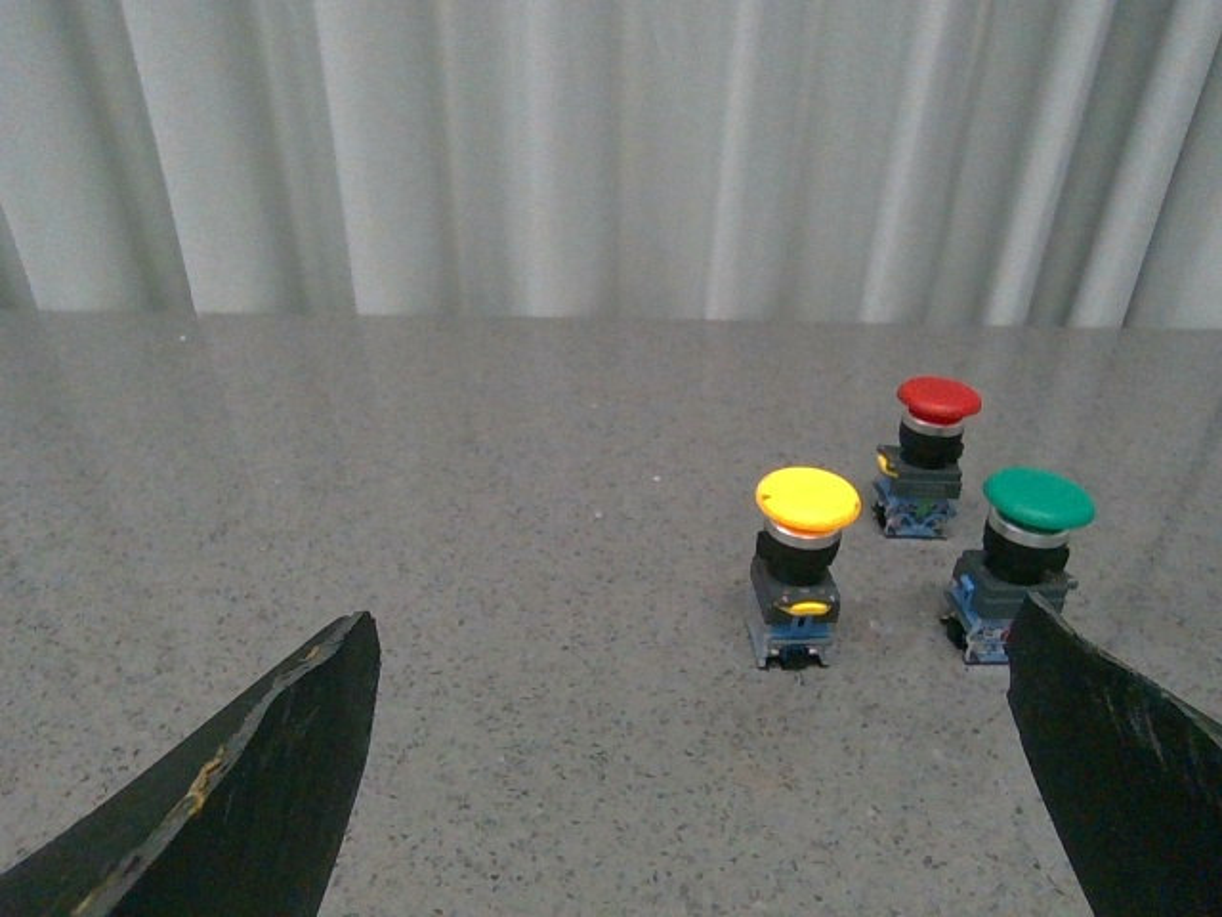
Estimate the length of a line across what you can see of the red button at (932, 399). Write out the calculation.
Real size ≈ 3.7 cm
Edge pixels: (897, 394), (980, 407)
Apparent size = √((980 − 897)² + (407 − 394)²) = 84 px
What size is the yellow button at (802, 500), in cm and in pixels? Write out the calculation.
Real size ≈ 3.8 cm
Edge pixels: (757, 500), (860, 500)
Apparent size = 860 − 757 = 103 px
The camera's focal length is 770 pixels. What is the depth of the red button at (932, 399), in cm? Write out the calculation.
Distance from the camera = focal length × real size ÷ apparent size = 770 × 3.7 ÷ 84 = 33.9 cm
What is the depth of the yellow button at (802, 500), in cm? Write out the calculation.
Distance from the camera = focal length × real size ÷ apparent size = 770 × 3.8 ÷ 103 = 28.4 cm
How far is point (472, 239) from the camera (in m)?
0.670
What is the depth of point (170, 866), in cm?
6.0
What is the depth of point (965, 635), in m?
0.312
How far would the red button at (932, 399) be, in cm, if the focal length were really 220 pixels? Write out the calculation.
Distance from the camera = focal length × real size ÷ apparent size = 220 × 3.7 ÷ 84 = 9.7 cm
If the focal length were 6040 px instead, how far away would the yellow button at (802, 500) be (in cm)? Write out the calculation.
Distance from the camera = focal length × real size ÷ apparent size = 6040 × 3.8 ÷ 103 = 222.8 cm
